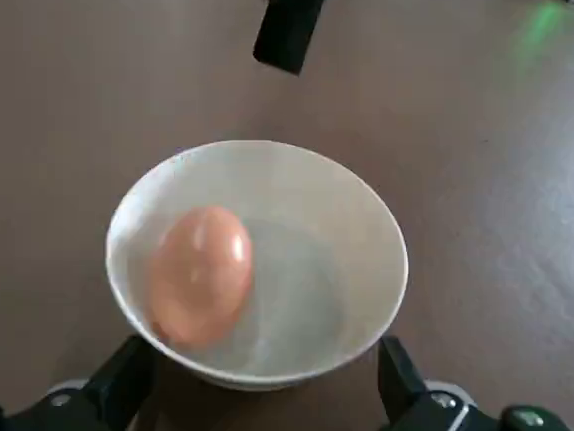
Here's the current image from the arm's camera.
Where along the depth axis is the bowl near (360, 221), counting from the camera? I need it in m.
About 0.183 metres
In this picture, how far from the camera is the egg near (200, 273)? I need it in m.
About 0.147 metres
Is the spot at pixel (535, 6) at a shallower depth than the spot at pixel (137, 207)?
No
